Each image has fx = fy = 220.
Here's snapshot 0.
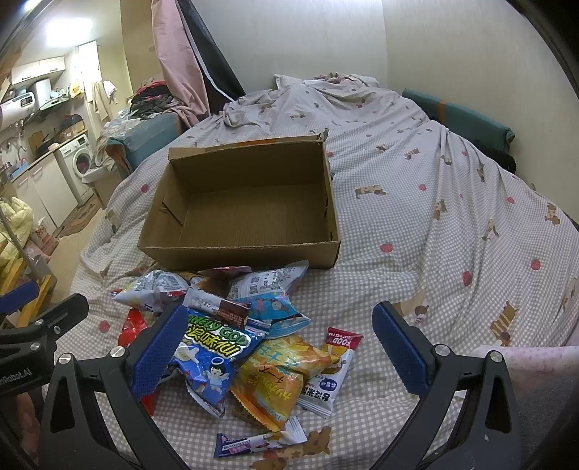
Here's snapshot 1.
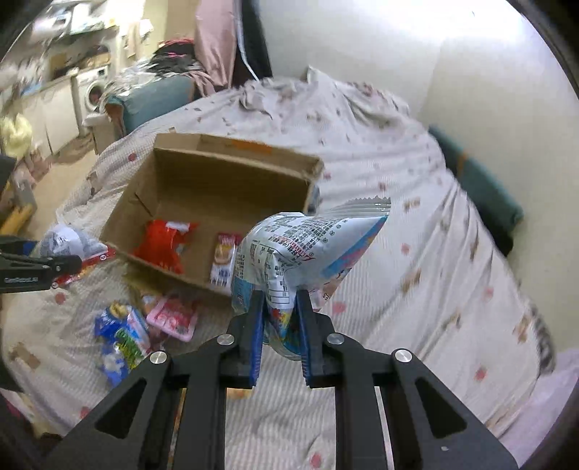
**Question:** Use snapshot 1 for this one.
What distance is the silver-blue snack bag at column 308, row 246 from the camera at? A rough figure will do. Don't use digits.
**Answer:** one hundred millimetres

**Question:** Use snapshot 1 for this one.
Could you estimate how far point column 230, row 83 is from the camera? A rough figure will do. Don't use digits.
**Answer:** one thousand eight millimetres

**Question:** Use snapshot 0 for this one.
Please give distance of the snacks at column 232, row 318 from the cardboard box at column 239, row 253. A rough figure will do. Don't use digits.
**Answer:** eighty-six millimetres

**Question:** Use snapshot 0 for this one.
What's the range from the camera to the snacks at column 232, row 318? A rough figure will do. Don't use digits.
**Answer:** two hundred ten millimetres

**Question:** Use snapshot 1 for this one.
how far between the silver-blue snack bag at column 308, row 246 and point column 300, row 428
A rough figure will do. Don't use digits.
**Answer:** two hundred fifty-five millimetres

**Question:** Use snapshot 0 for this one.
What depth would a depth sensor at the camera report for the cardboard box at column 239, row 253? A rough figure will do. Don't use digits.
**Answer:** two hundred seventy millimetres

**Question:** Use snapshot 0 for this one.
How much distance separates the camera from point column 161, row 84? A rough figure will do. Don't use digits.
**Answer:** eight hundred sixty-six millimetres

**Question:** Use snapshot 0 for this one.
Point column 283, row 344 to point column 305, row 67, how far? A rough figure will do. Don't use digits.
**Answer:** one thousand seven hundred eighty-five millimetres

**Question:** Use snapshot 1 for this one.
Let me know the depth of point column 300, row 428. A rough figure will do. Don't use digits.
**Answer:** two hundred five millimetres

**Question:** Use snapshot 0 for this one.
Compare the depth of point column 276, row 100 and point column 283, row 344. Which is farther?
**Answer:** point column 276, row 100

